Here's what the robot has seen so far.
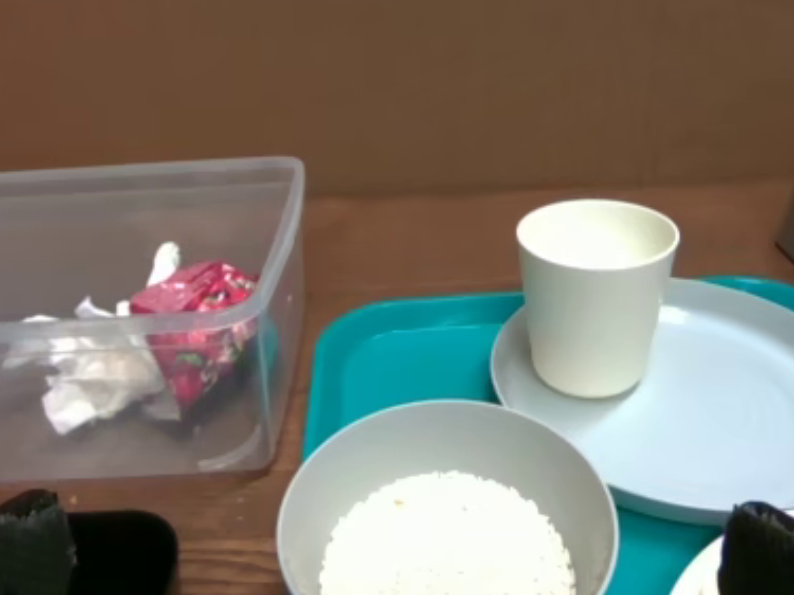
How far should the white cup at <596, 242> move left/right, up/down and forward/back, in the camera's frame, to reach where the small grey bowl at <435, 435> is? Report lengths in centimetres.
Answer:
Left: 9 cm, down: 9 cm, back: 6 cm.
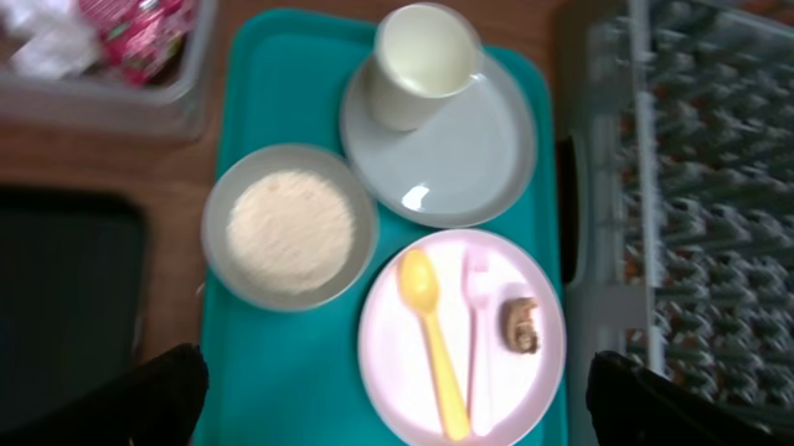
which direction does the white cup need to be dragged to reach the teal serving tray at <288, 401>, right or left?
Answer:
Left.
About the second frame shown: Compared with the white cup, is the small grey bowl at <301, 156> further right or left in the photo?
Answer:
Left.
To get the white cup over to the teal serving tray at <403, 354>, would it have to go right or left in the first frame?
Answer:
Left.
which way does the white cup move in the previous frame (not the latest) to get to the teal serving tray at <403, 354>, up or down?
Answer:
Down.
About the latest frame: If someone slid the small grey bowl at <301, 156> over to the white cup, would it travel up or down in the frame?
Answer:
Up.
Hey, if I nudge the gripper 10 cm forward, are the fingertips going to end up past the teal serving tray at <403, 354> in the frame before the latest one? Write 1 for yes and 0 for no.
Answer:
0
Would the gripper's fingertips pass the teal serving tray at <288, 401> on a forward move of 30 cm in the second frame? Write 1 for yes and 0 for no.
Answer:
1
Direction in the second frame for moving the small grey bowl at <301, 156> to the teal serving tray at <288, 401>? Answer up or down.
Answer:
Down.
